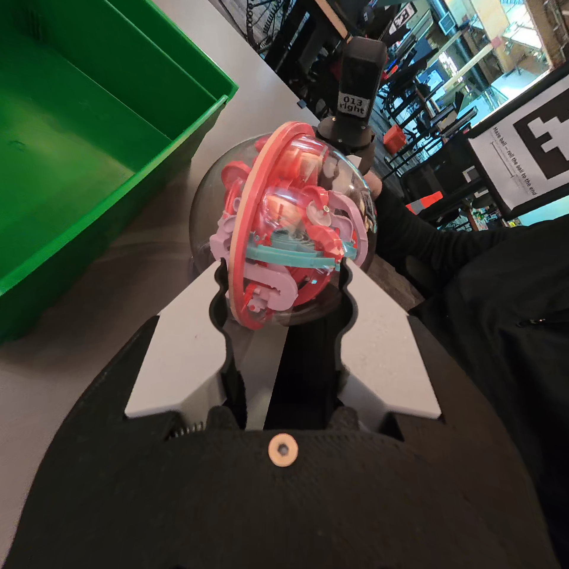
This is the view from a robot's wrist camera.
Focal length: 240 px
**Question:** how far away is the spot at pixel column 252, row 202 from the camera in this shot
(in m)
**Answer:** 0.125 meters

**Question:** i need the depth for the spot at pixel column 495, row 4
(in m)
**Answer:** 4.297 meters

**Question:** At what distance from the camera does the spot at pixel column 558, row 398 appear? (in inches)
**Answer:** 8.7 inches

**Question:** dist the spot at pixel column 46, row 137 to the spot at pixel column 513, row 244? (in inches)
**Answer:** 22.4 inches

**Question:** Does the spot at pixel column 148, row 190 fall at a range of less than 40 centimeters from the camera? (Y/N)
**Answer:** Y

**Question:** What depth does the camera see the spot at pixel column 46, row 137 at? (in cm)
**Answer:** 21.1 centimeters

